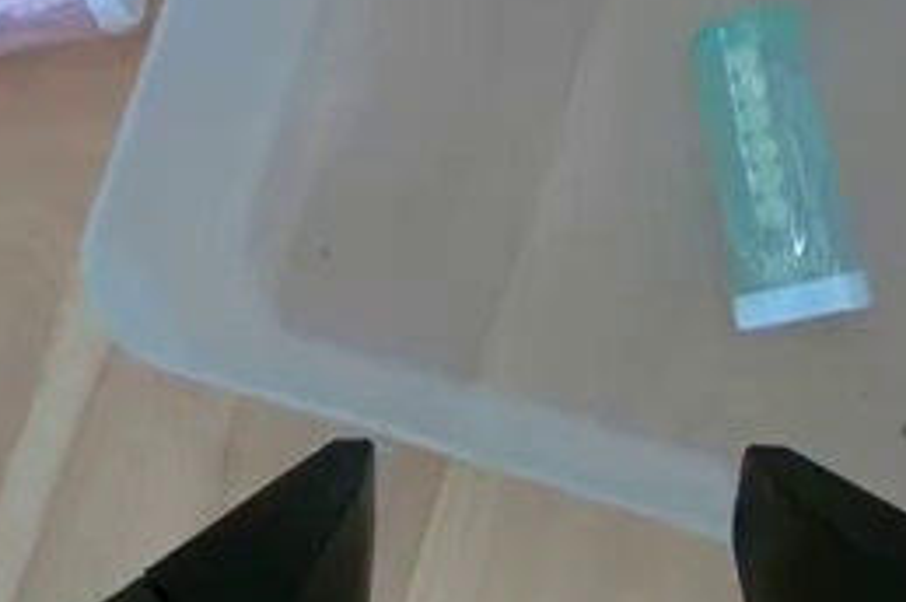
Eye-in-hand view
Question: Pushing the teal vial at (778,173) rightward: does that bring it nearer the image centre?
A: no B: yes
Answer: A

Question: If I push the teal vial at (778,173) from its left side, will it move toward the centre or away from the centre of the photo?
A: toward the centre B: away from the centre
Answer: B

